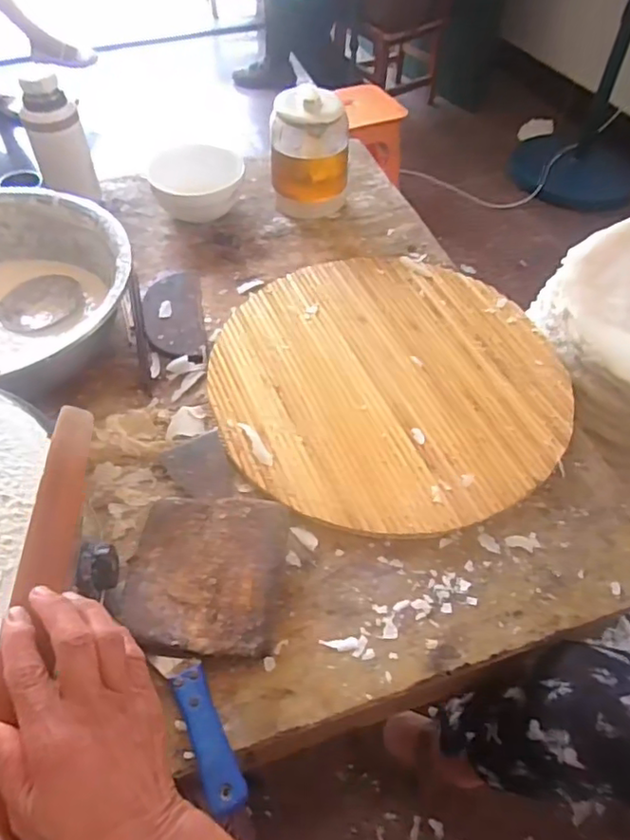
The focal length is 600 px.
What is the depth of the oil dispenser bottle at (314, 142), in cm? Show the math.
Endpoints: (309, 82), (307, 219)
Actual size ≈ 21.5 cm
Size in the image = √((309 − 307)² + (219 − 82)²) = 137 px
Depth = focal length × actual size / size in the image = 600 × 21.5 / 137 = 94.2 cm
